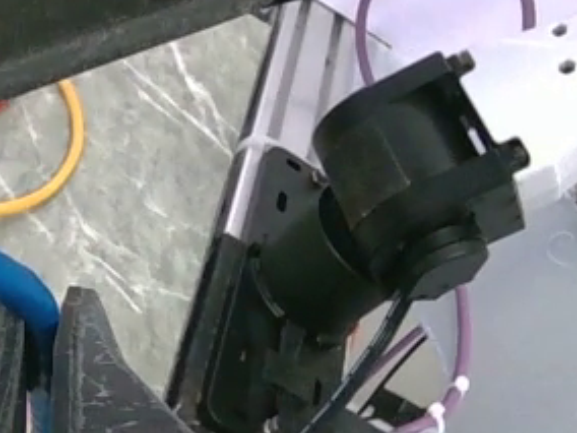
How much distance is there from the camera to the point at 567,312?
647mm

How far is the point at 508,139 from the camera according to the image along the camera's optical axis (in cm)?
37.0

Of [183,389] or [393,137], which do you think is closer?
[393,137]

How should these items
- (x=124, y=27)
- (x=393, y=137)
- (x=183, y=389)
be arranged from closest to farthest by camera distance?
(x=124, y=27)
(x=393, y=137)
(x=183, y=389)

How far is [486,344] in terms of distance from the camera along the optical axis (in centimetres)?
57.1

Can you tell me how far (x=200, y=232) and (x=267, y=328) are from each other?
6.5 centimetres

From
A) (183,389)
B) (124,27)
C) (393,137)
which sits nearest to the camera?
(124,27)

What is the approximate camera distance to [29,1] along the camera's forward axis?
92 mm

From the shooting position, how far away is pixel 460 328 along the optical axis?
1.812 ft

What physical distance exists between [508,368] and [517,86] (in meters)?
0.242

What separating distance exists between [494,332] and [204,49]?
0.253 metres

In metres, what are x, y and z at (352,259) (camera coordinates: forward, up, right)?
(0.426, -0.020, 0.027)

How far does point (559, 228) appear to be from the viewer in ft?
2.317

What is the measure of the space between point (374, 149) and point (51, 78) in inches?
11.72

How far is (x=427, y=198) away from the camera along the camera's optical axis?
0.369 m

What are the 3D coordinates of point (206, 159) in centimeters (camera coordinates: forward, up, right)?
(51.2, 3.3, -4.9)

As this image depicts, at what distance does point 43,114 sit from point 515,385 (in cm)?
32.2

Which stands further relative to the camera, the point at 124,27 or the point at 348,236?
the point at 348,236

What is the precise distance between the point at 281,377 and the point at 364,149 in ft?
0.392

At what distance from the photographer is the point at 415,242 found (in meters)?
0.381

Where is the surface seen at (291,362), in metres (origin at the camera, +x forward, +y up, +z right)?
(0.439, -0.071, 0.000)

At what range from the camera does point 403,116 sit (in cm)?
38.2
